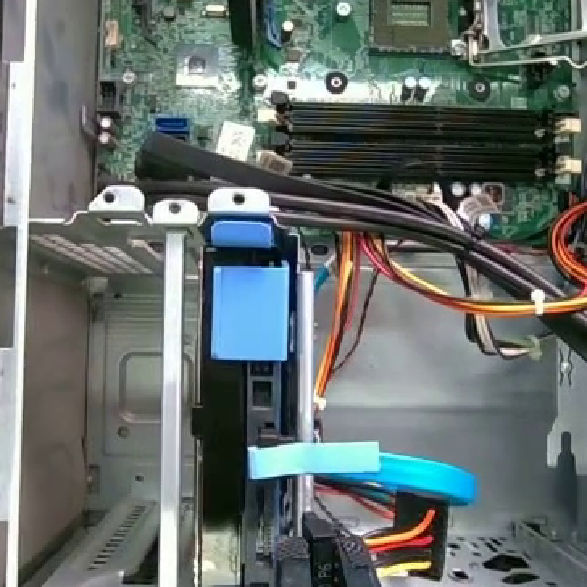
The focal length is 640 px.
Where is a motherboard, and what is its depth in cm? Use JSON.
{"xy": [392, 54], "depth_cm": 32.7}
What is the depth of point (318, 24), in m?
0.33
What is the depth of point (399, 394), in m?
0.34
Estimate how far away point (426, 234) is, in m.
0.26
